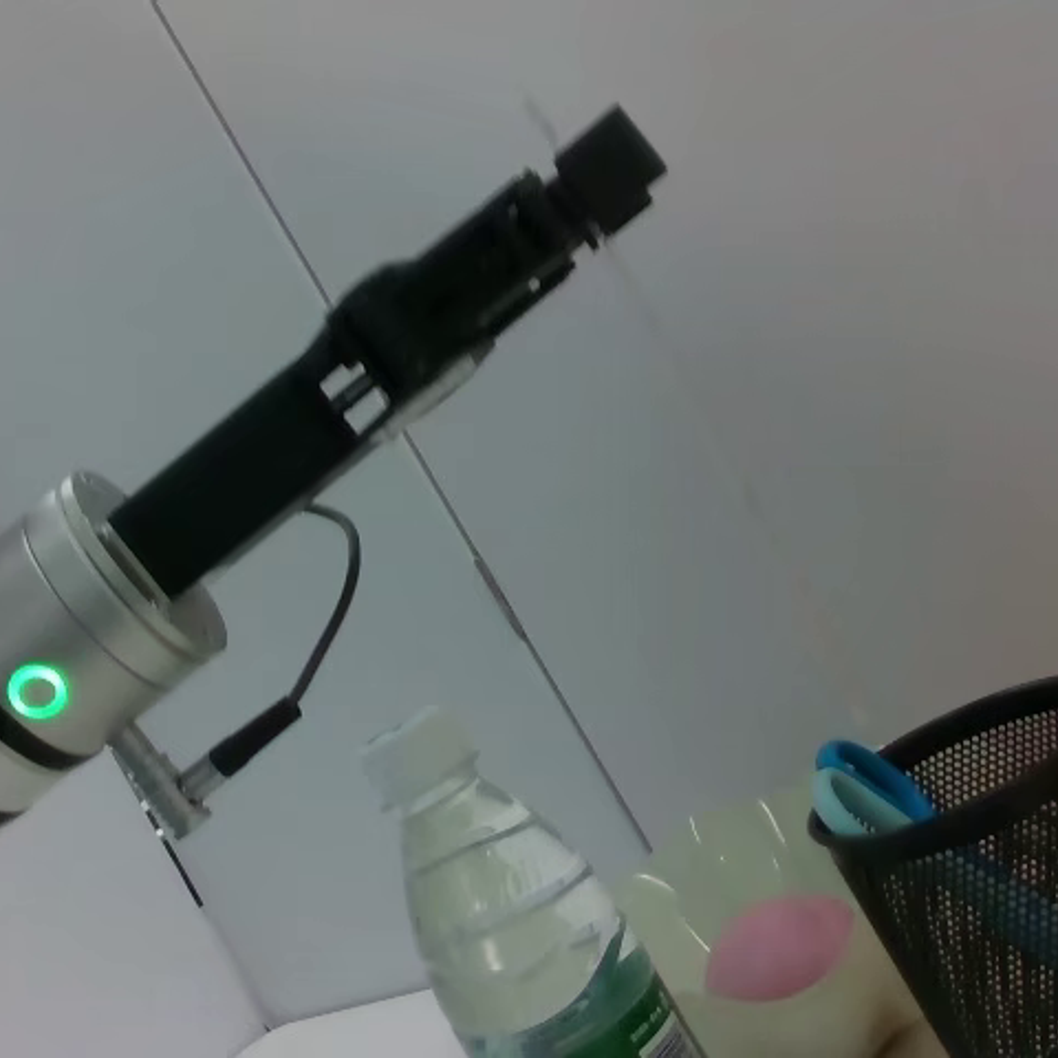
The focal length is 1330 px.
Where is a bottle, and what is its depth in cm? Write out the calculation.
Location: (536, 968)
Opposite edges: (424, 960), (590, 868)
Size in the image = √((590 − 424)² + (960 − 868)²) = 190 px
Actual size ≈ 5.5 cm
Distance = focal length × actual size / size in the image = 1330 × 5.5 / 190 = 38.5 cm
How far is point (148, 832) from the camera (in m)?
0.961
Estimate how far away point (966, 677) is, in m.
0.544
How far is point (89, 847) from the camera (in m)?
0.931
